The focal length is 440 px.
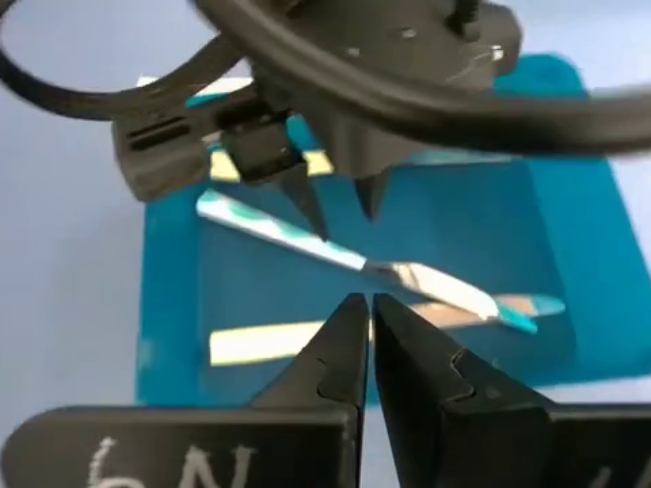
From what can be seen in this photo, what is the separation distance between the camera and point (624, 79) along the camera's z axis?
324 mm

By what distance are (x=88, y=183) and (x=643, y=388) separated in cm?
39.7

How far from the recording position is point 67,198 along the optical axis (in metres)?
0.328

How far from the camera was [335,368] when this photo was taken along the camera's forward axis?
0.069m

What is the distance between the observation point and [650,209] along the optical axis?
0.955 ft

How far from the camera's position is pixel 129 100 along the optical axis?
0.165 meters

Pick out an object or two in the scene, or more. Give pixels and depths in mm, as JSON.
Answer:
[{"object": "blue tray", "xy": [582, 204], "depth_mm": 265}]

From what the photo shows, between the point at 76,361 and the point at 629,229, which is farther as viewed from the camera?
the point at 76,361

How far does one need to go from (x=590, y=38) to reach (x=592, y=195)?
0.166 metres

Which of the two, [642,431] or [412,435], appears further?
[412,435]

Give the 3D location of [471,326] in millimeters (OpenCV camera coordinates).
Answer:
(92, 52, 276)

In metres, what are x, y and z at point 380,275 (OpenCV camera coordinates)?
(0.036, 0.021, 0.290)

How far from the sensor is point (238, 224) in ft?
1.002

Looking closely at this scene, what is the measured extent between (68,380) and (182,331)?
0.282 feet

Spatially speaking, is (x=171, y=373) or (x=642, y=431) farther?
(x=171, y=373)

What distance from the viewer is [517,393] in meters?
0.061

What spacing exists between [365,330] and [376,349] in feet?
0.045

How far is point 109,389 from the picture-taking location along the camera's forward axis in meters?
0.283
